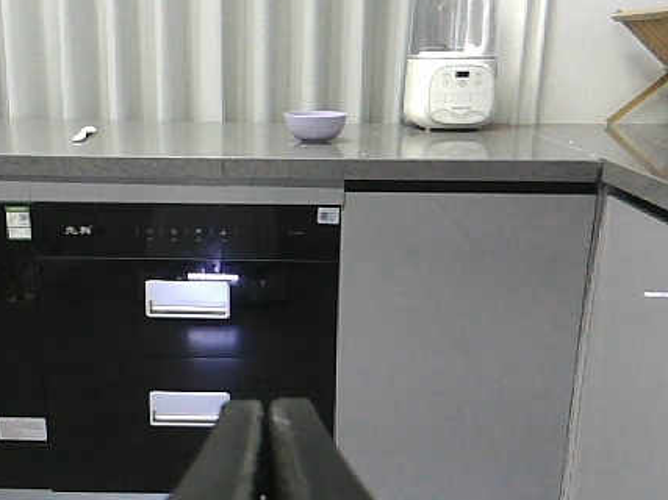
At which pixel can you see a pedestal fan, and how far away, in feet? I'd need a view that shows the pedestal fan, and this one doesn't.
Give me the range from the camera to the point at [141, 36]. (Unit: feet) roughly 6.6 feet
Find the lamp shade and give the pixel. This photo doesn't show any lamp shade.
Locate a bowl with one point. [316, 125]
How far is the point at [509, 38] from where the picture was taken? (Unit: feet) roughly 6.5 feet
